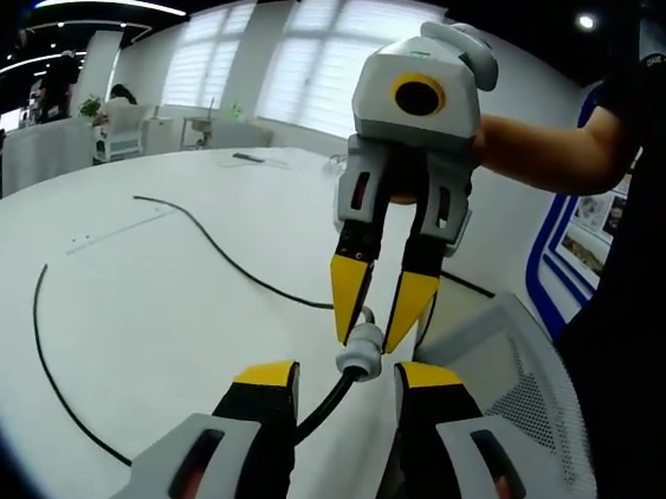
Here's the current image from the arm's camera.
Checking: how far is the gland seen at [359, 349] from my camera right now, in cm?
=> approximately 11.9 cm
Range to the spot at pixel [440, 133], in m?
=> approximately 0.125 m
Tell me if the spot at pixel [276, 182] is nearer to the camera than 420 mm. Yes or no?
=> no
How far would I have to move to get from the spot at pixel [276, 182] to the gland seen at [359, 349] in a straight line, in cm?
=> approximately 89.2 cm
